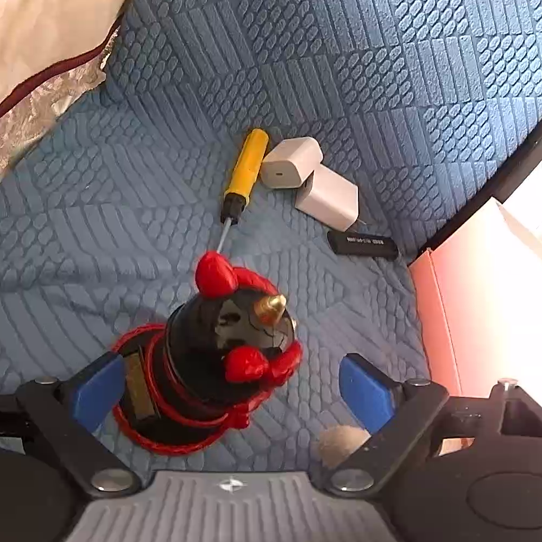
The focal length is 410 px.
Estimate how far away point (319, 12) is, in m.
0.267
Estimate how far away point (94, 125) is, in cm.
30.4
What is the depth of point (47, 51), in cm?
20.6
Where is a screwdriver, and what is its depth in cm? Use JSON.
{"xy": [244, 177], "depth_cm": 32.6}
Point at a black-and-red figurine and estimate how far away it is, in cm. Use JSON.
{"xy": [202, 370], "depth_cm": 15.4}
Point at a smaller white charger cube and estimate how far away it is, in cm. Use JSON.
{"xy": [292, 159], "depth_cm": 33.6}
